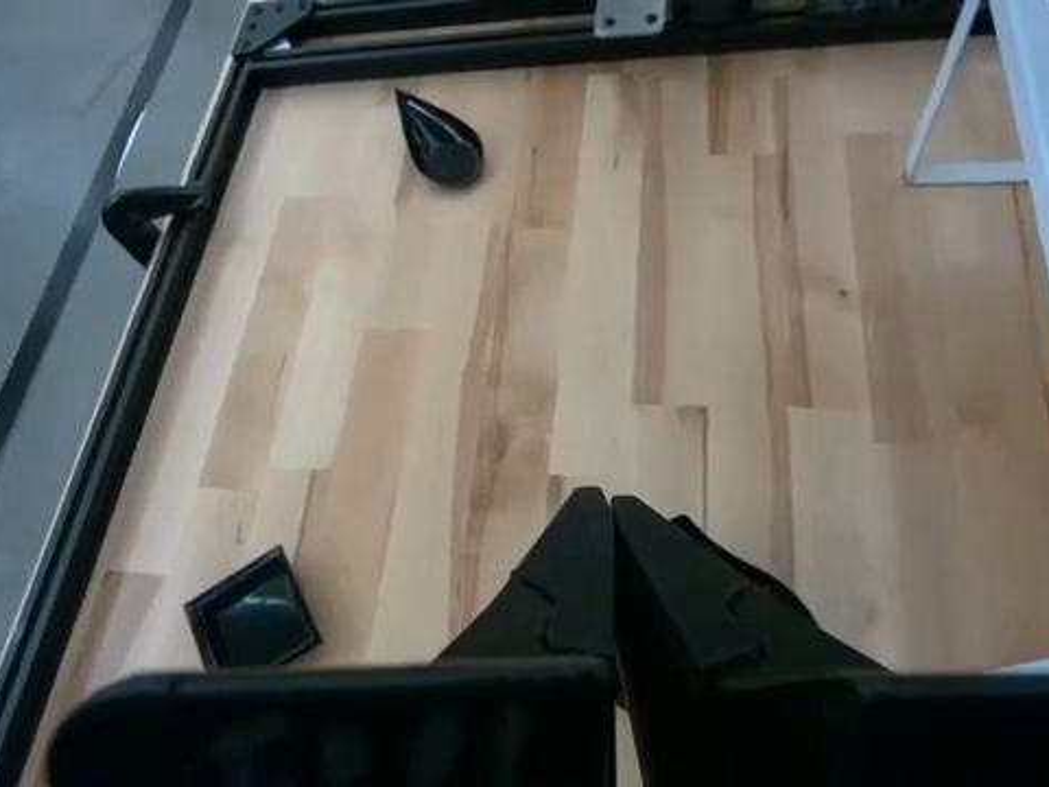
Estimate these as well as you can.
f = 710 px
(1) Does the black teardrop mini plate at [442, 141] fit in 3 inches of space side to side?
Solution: Yes
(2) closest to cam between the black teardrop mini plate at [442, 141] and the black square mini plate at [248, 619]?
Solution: The black teardrop mini plate at [442, 141] and the black square mini plate at [248, 619] differ in depth, and the closer of them is the black square mini plate.
